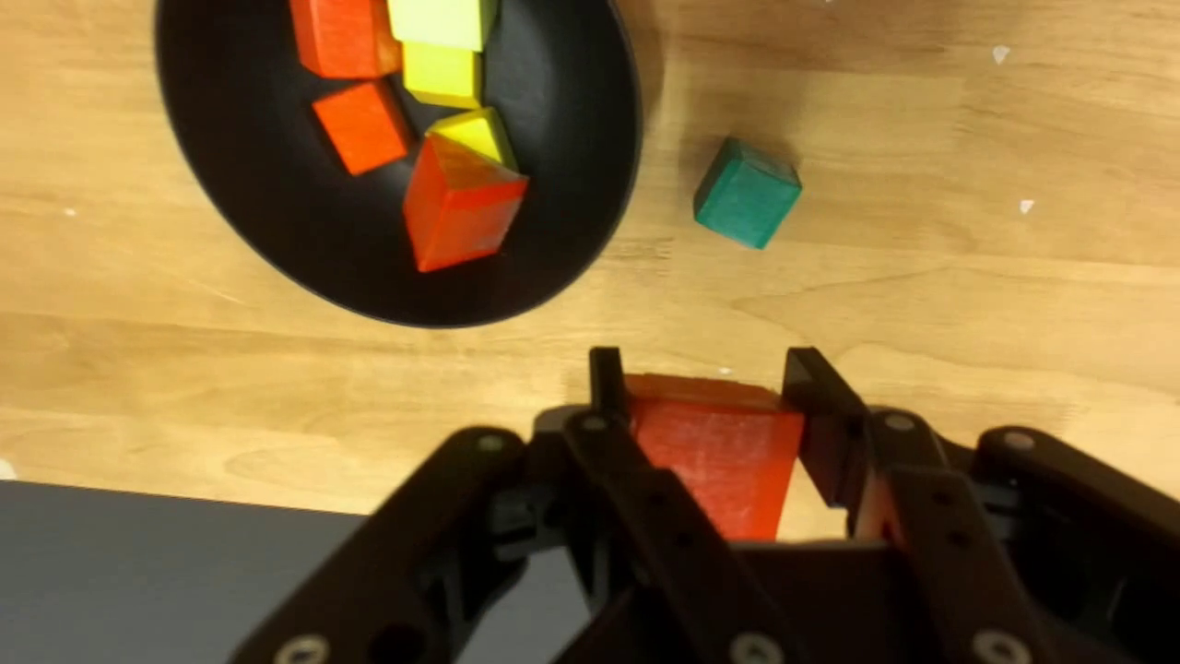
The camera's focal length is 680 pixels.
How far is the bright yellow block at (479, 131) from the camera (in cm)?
27.5
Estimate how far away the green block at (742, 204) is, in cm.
27.8
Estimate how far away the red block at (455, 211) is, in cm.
27.7
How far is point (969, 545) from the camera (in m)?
0.087
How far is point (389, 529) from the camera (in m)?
0.095
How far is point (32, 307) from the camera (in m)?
0.385
